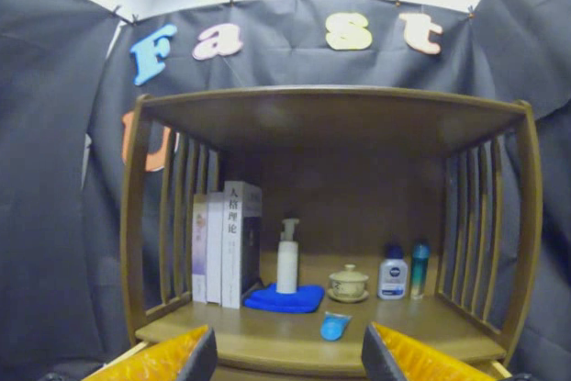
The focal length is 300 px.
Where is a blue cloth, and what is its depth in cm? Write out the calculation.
Pixel: (299, 302)
Edge pixels: (248, 297), (321, 300)
Size in pixels = sqrt((321 - 248)**2 + (300 - 297)**2) = 73 px
Actual size ~ 13.9 cm
Distance = focal length * actual size / size in pixels = 300 * 13.9 / 73 = 57.1 cm
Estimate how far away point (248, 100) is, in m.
0.361
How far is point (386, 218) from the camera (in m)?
0.636
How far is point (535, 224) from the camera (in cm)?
28.8
